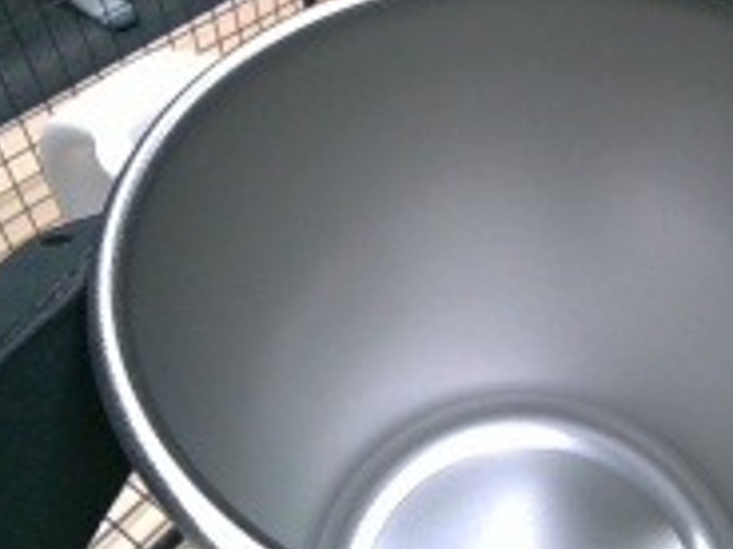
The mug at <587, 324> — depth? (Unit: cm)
14cm
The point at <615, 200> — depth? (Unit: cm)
13cm
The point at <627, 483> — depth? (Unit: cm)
14cm
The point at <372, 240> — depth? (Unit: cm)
13cm
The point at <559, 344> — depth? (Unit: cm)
14cm
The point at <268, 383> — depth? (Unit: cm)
12cm
